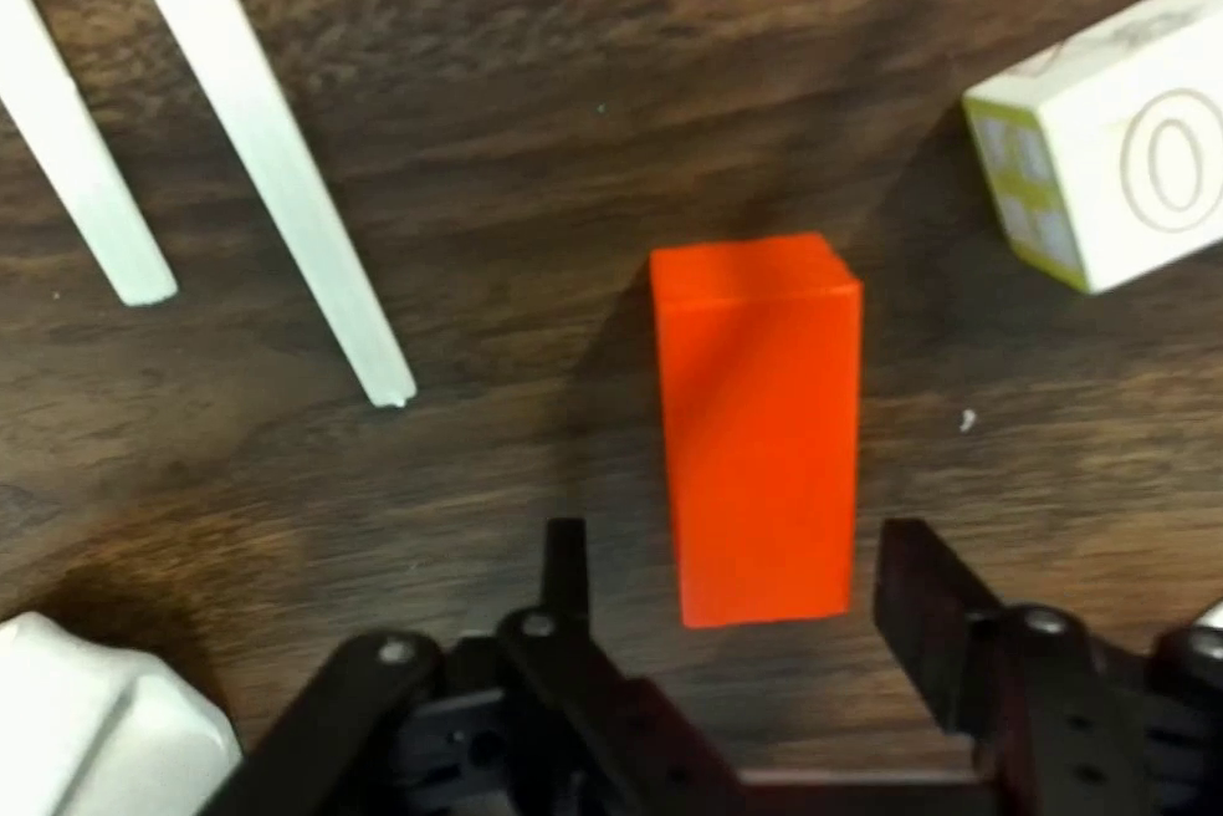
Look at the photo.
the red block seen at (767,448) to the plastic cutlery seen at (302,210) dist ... 8.6 cm.
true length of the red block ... 6.3 cm.
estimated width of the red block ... 2.9 cm.
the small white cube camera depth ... 12.0 cm.
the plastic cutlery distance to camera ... 15.2 cm.
